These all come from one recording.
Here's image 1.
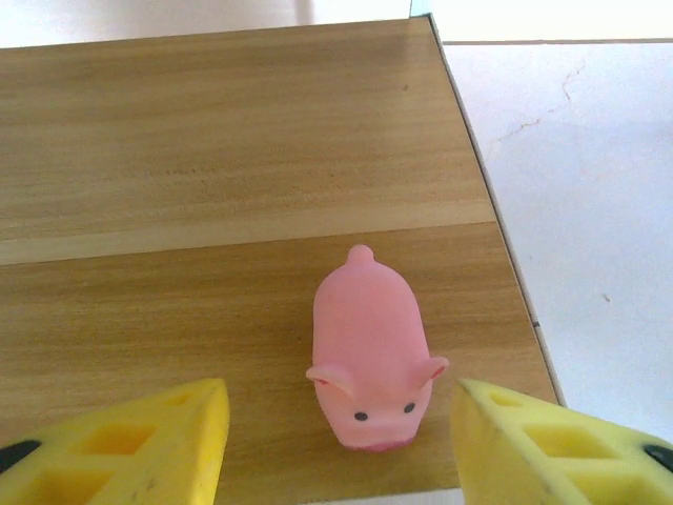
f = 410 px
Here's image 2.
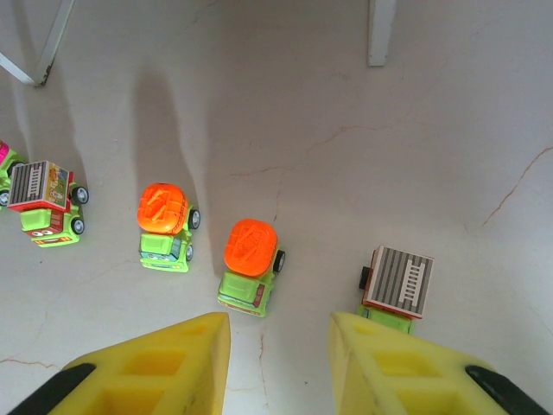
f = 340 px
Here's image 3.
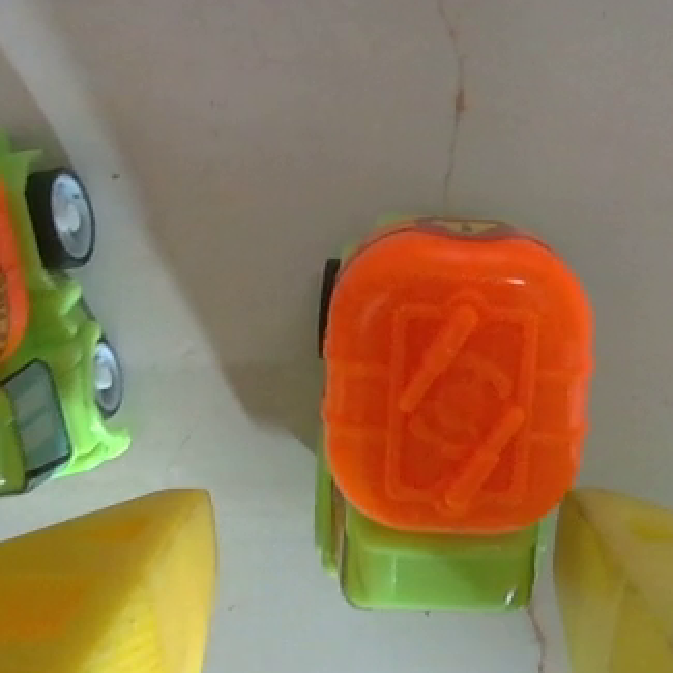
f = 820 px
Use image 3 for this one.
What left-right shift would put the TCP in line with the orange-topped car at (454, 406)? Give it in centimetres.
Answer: 0.6 centimeters right.
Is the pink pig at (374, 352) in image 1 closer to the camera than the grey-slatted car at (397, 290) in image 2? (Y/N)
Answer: Y.
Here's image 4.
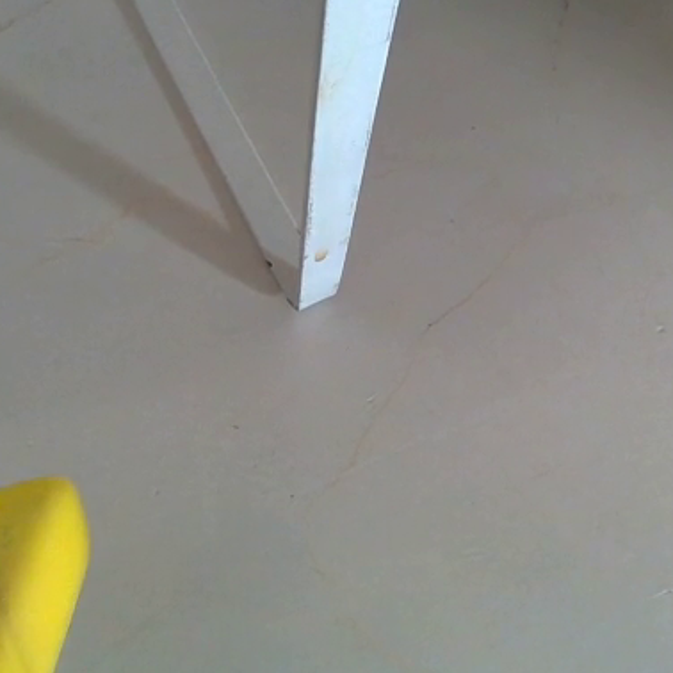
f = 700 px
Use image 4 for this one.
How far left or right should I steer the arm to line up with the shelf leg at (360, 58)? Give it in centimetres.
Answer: 0.6 centimeters left.
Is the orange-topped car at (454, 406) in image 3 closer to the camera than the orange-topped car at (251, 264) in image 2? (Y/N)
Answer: Y.
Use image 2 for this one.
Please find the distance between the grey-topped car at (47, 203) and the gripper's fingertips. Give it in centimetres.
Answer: 18.9 centimeters.
